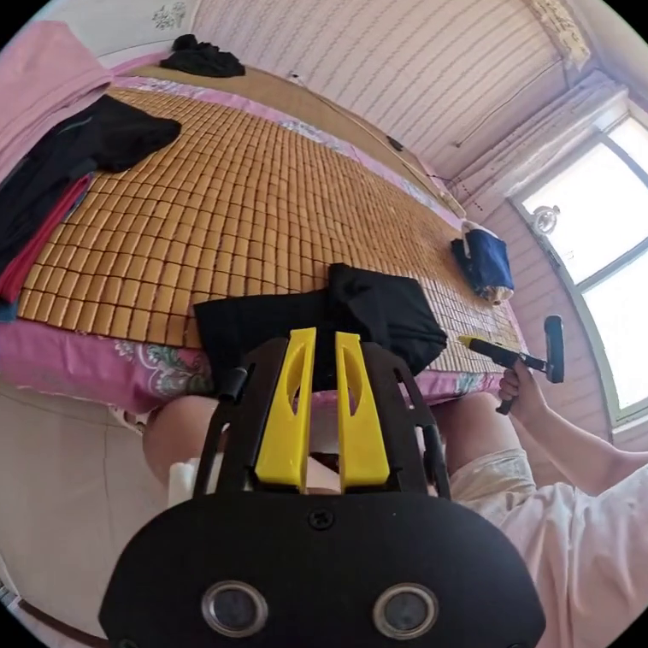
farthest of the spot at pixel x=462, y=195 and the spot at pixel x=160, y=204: spot at pixel x=462, y=195
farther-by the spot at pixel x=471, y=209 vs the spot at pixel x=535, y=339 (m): 0.556
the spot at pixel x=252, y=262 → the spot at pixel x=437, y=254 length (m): 0.841
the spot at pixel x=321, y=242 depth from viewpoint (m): 0.563
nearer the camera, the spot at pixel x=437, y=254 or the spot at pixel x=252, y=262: spot at pixel x=252, y=262
